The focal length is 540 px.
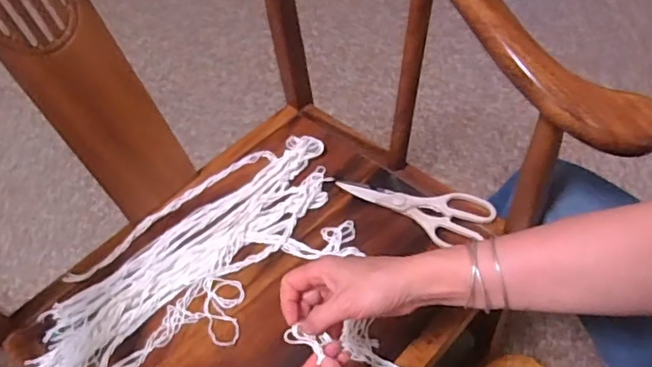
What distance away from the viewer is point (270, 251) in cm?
68.7

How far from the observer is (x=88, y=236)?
4.352 feet

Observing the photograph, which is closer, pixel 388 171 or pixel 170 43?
pixel 388 171

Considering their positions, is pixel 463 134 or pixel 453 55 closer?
pixel 463 134

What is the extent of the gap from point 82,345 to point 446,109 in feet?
3.484

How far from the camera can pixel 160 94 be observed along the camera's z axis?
155.6 cm

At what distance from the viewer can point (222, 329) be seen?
0.627m

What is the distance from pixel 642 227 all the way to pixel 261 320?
0.413 m

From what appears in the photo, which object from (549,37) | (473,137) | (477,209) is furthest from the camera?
(549,37)

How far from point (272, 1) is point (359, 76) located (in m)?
0.855

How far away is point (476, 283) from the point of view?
42.9 centimetres

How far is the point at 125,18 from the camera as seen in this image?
69.56 inches

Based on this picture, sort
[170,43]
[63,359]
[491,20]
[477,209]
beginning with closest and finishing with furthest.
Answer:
[491,20]
[63,359]
[477,209]
[170,43]

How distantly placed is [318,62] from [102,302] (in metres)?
1.082

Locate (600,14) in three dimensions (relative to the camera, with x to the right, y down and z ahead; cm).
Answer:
(78.4, -48.0, 152.9)

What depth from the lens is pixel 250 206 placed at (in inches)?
28.60

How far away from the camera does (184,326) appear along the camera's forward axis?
63.5 centimetres

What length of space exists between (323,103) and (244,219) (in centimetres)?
83.3

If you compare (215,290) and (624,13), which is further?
(624,13)

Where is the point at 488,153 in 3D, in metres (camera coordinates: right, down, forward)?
(0.398, -0.072, 1.305)

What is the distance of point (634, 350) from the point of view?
1.735 ft

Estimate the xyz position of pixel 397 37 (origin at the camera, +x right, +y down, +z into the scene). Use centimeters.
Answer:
(21.3, -42.8, 160.8)

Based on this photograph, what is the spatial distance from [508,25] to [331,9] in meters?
1.306
